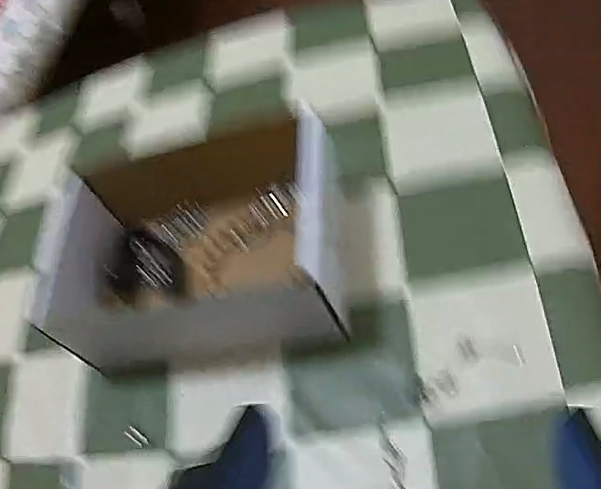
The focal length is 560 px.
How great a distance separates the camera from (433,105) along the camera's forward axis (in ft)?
1.31

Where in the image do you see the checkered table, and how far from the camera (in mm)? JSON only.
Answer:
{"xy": [482, 218], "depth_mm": 337}

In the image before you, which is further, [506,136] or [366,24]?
[366,24]

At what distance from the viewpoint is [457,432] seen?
27.3 cm

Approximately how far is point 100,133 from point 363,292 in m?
0.32

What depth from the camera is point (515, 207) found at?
1.094 feet

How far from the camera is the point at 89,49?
5.085ft

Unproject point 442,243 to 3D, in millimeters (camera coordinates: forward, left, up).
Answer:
(335, -86, 1)

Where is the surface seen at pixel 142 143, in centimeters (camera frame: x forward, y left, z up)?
(48.1, 14.1, 8.9)

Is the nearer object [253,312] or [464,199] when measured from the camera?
[253,312]

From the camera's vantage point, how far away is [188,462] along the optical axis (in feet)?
1.02

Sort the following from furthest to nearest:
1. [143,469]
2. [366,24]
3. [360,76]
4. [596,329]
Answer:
1. [366,24]
2. [360,76]
3. [143,469]
4. [596,329]

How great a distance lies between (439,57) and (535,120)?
0.10 meters

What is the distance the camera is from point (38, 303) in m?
0.32

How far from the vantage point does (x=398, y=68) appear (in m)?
0.43

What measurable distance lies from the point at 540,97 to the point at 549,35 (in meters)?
0.20

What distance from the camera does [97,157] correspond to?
19.44 inches

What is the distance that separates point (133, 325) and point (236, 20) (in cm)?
124.2
